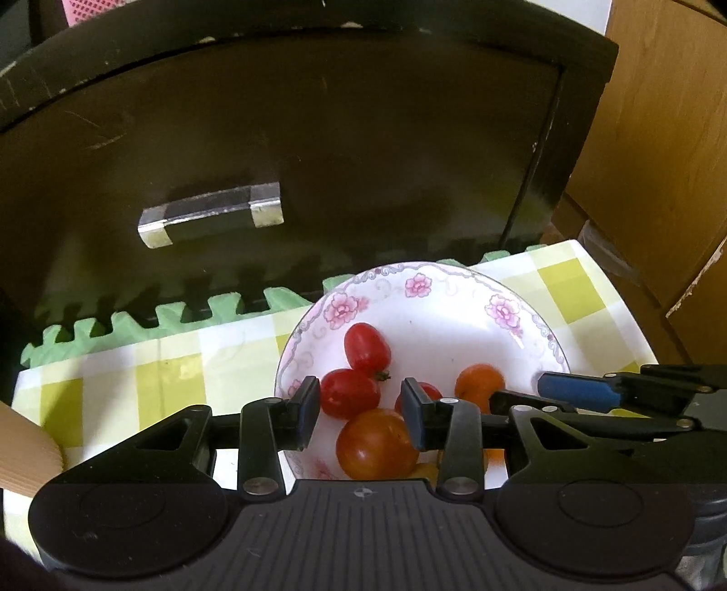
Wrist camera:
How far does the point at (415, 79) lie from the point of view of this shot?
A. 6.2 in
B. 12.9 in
A
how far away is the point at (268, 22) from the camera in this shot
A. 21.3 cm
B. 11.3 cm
B
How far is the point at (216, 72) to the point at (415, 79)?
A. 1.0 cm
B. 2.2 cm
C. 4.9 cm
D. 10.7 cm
D
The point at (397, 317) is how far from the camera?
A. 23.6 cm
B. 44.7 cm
A
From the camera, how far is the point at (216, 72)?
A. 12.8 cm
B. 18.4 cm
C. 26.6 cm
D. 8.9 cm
A
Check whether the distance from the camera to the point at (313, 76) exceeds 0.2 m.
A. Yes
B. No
B
